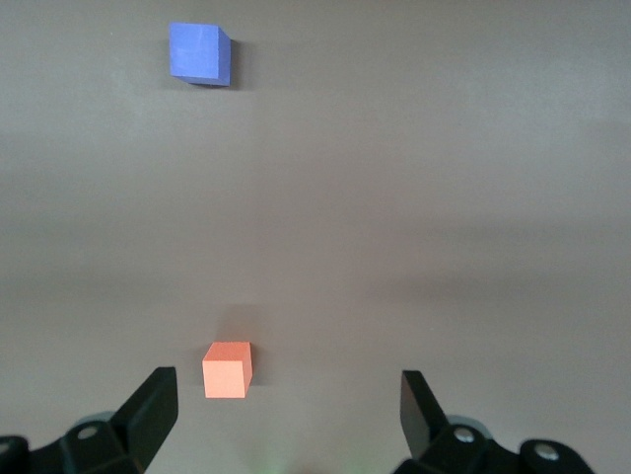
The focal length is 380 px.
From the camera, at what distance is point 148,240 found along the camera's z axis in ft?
1.89

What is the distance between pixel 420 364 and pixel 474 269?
180 millimetres

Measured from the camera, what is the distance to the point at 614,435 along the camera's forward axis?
0.65m

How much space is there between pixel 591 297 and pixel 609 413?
21.9cm

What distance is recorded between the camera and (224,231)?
1.871ft

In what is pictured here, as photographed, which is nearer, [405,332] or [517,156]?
[517,156]

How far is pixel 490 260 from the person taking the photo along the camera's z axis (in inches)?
22.71

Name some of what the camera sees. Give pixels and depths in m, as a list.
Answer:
- purple block (201, 52): 0.458 m
- orange block (227, 370): 0.565 m

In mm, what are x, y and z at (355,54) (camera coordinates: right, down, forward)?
(50, -246, 509)

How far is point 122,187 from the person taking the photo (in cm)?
55.5

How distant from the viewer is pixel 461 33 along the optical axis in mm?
502

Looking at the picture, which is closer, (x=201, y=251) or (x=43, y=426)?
(x=201, y=251)

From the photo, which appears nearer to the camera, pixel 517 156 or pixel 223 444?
pixel 517 156

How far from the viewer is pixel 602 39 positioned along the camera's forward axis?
1.648 feet

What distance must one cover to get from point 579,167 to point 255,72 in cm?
47.6

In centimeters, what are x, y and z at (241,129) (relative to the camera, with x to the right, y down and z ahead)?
(-10.8, -15.2, 53.4)

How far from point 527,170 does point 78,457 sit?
1.954 feet

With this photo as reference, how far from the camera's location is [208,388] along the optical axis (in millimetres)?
571
